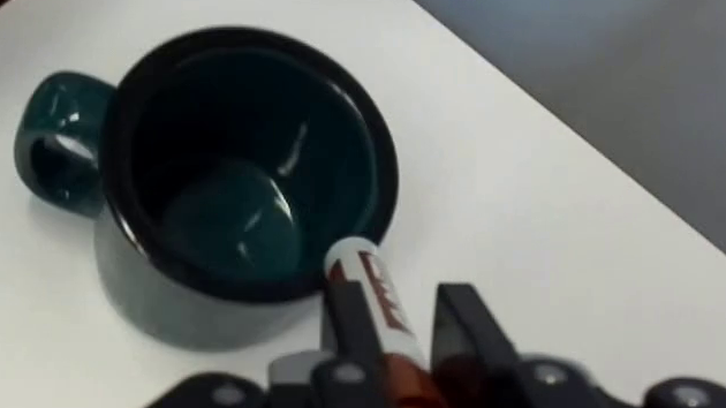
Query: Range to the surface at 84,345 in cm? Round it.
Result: Roughly 33 cm.
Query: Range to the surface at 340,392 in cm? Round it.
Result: Roughly 12 cm.
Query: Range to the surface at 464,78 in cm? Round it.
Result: Roughly 44 cm.
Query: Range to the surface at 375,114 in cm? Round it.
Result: Roughly 31 cm.
